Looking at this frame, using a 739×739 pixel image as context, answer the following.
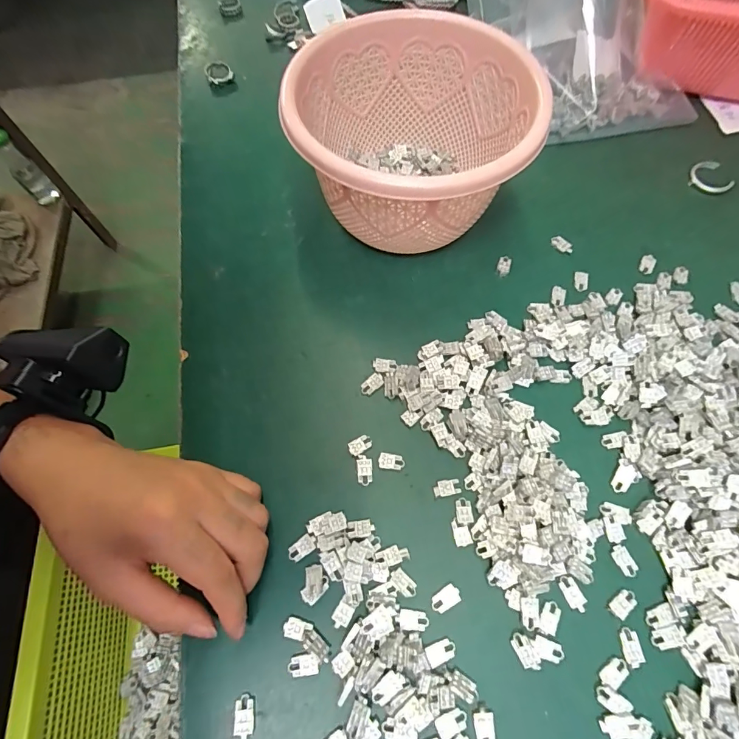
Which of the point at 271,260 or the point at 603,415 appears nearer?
the point at 603,415

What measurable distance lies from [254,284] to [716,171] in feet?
1.193

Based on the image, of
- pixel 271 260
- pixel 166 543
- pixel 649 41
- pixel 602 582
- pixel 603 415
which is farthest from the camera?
pixel 649 41

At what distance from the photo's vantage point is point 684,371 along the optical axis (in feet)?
0.813

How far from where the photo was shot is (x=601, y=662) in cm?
19.9

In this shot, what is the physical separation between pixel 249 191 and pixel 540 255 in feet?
0.721

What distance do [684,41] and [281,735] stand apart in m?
0.524

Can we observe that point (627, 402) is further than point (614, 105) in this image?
No

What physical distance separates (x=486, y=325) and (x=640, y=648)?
0.184 metres

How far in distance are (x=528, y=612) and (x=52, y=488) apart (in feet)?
0.746

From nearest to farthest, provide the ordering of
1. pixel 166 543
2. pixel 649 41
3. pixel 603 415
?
pixel 166 543
pixel 603 415
pixel 649 41

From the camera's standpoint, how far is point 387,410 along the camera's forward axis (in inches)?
9.87

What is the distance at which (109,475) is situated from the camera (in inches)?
7.37

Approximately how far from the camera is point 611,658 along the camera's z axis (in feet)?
0.653

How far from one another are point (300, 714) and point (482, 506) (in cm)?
12.8

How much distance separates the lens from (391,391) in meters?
0.253

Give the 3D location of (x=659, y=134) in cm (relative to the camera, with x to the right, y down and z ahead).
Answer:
(23.9, -19.4, 35.0)

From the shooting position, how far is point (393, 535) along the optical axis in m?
0.222

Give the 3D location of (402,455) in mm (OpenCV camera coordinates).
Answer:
(19, 49, 239)

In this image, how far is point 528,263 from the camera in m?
0.295

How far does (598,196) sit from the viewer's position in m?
0.323

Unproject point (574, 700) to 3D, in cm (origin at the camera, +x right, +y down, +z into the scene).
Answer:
(9.4, 15.1, 19.2)

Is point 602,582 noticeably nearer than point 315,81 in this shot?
Yes
